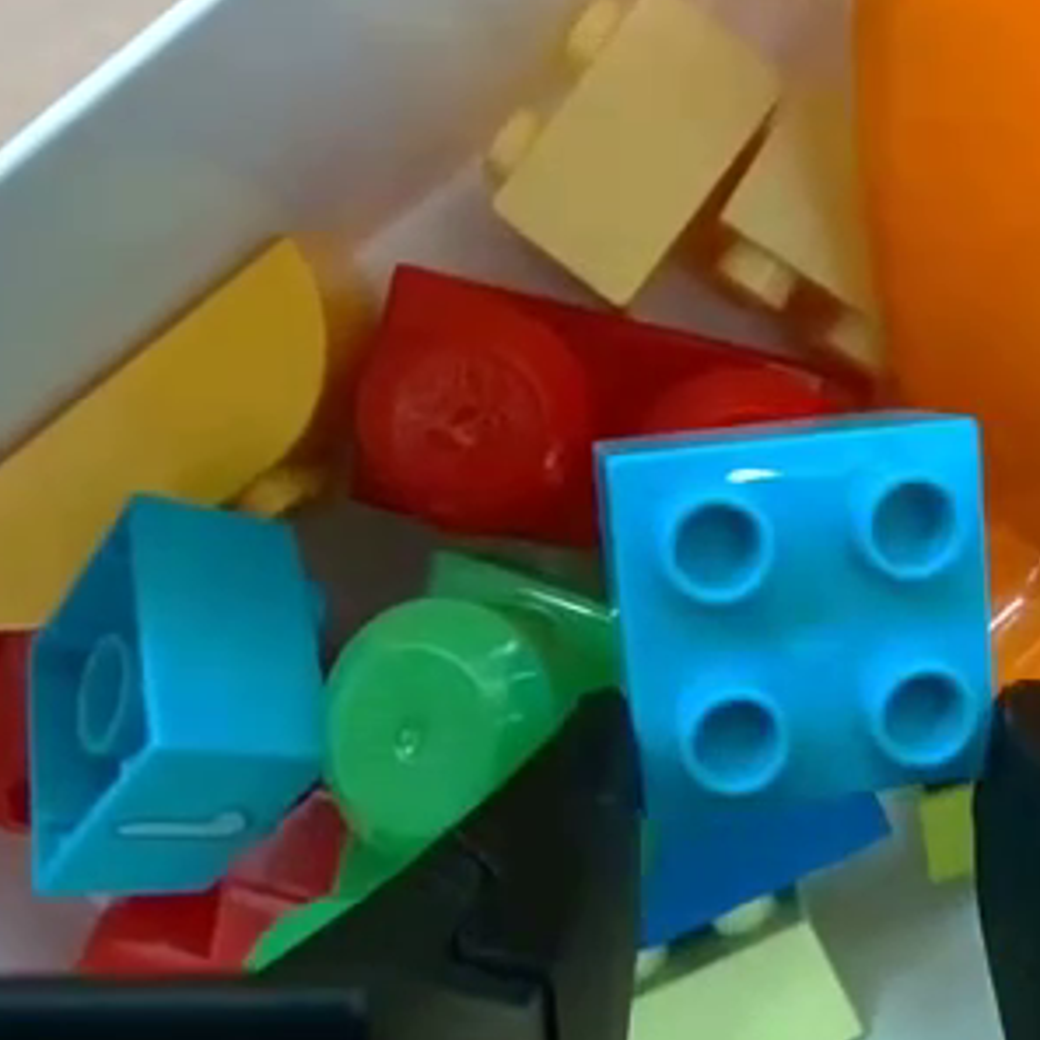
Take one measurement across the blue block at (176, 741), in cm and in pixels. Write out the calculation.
True size ≈ 4.4 cm
Edges: (170, 501), (180, 890)
Size in pixels = √((180 − 170)² + (890 − 501)²) = 389 px
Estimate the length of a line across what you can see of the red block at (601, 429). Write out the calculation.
True size ≈ 2.7 cm
Edges: (575, 544), (627, 319)
Size in pixels = √((627 − 575)² + (544 − 319)²) = 231 px
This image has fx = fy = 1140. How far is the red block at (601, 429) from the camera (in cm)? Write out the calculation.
Distance from the camera = focal length × true size / size in pixels = 1140 × 2.7 / 231 = 13.3 cm
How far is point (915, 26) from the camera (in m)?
0.098
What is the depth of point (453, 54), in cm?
12.0
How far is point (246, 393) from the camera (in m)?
0.132
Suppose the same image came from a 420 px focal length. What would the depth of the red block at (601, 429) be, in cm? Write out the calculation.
Distance from the camera = focal length × true size / size in pixels = 420 × 2.7 / 231 = 4.9 cm
